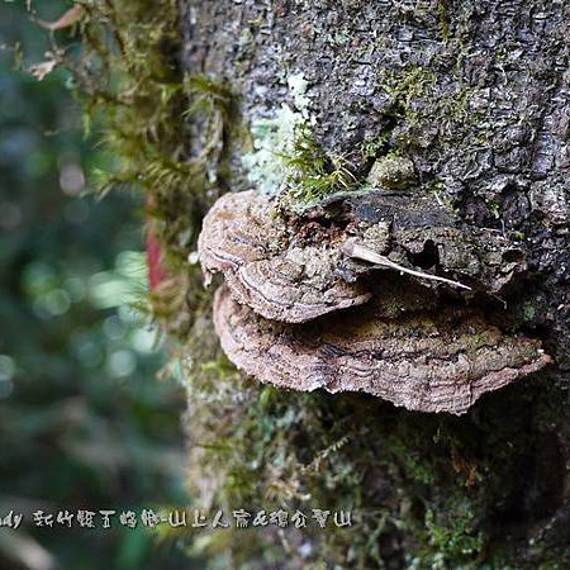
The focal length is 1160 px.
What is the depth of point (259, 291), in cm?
32.7
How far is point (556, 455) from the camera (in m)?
0.368
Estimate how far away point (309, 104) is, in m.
0.357
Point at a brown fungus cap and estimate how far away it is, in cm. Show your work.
Position in the image: (379, 354)
Opposite edges: (219, 338), (544, 366)
Span in the image = √((544 - 219)² + (366 - 338)²) = 326 px
True span ≈ 9.2 cm
Depth = focal length · true span / span in the image = 1160 · 9.2 / 326 = 32.7 cm
